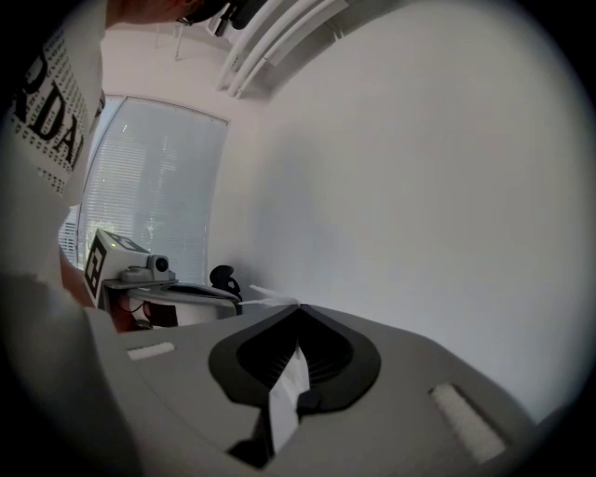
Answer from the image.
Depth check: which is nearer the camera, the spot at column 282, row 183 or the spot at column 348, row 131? The spot at column 348, row 131.
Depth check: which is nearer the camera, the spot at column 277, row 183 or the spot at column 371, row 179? The spot at column 371, row 179.
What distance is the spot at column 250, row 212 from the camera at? 1.110 m.
